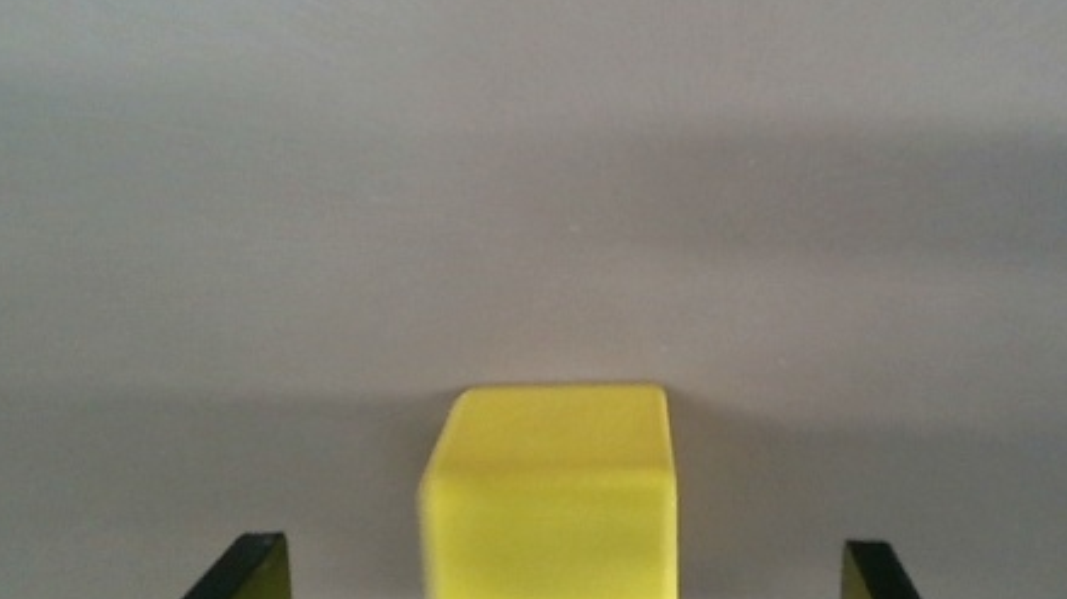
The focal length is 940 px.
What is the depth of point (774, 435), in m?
0.235
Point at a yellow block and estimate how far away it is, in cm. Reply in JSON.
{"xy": [546, 491], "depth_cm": 18.5}
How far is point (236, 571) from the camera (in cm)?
13.4
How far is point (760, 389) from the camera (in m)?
0.232
